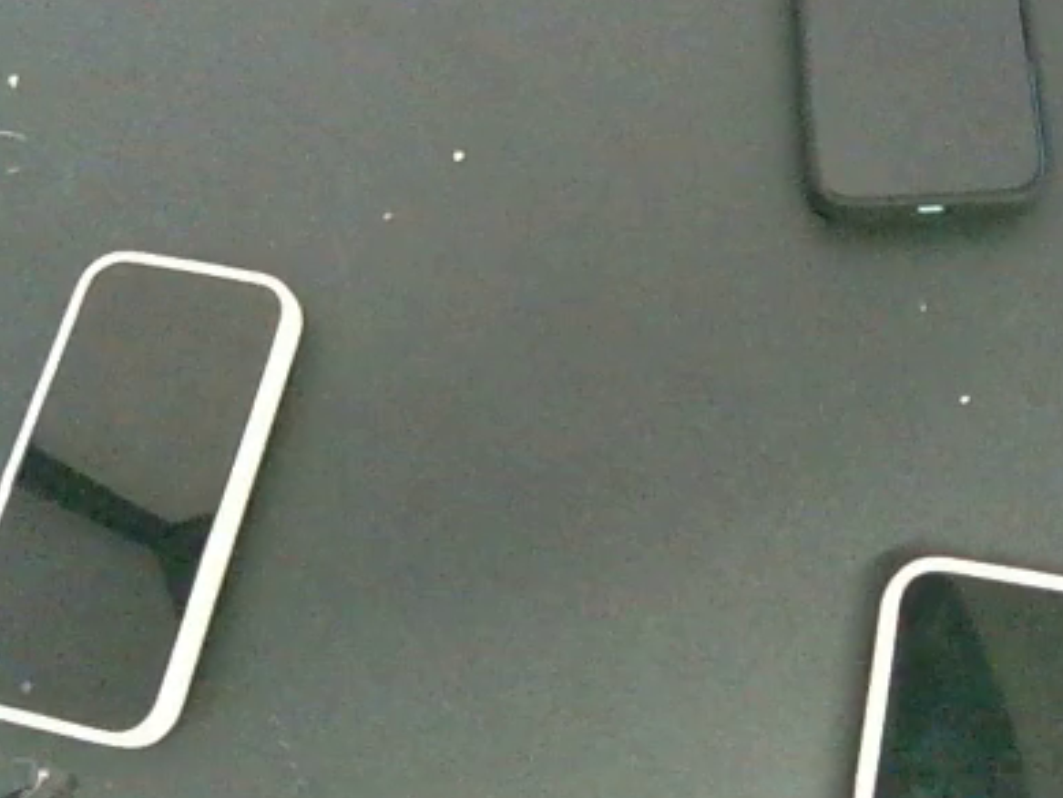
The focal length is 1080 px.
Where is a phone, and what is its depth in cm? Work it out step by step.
Pixel: (86, 597)
Edges: (44, 728), (194, 263)
Size in pixels = sqrt((194 - 44)^2 + (728 - 263)^2) = 489 px
Physical size ≈ 15.5 cm
Depth = focal length * physical size / size in pixels = 1080 * 15.5 / 489 = 34.2 cm
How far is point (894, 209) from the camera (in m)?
0.33
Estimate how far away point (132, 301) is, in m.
0.36
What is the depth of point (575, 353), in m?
0.34
